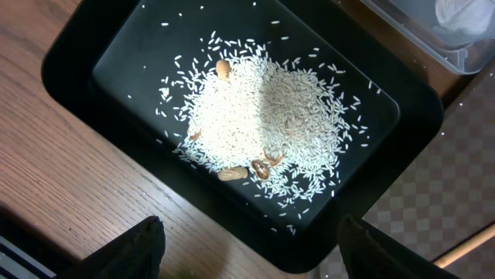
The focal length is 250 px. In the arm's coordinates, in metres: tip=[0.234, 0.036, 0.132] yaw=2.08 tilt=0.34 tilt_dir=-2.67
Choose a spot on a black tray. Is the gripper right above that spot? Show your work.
Black tray: pixel (95, 72)
Spot straight below the gripper: (246, 159)
Offset right in the image ≈ -0.137 m
Offset up in the image ≈ 0.078 m
Image right, in the arm's axes = (cos(yaw), sin(yaw)) = (cos(2.08), sin(2.08)) = (-0.487, 0.873)
Image up, in the arm's axes = (-sin(yaw), cos(yaw)) = (-0.873, -0.487)
Move = offset right × image right + offset up × image up = -0.137 × (-0.487, 0.873) + 0.078 × (-0.873, -0.487) = (-0.001, -0.158) m
Target = tip + move = (0.234, 0.036) + (-0.001, -0.158) = (0.233, -0.122) m
Length of the move = √((-0.001)² + (-0.158)²) = 0.158 m
Lined up (within 0.02 m)? 0.158 ≥ 0.02, so no
